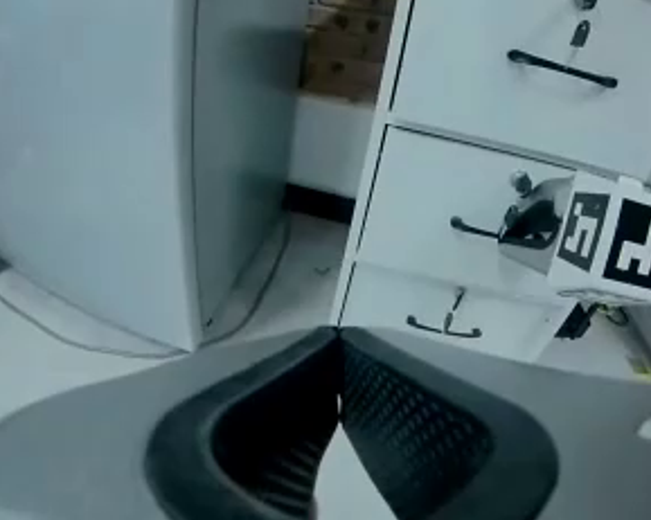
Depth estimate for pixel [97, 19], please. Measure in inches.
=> 9.8 inches
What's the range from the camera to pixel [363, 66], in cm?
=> 75.9 centimeters
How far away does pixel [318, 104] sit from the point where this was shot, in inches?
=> 32.3 inches
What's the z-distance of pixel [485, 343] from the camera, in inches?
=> 20.6 inches
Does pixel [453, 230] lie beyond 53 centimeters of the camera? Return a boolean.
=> false
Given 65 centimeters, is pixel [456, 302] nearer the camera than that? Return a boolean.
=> true
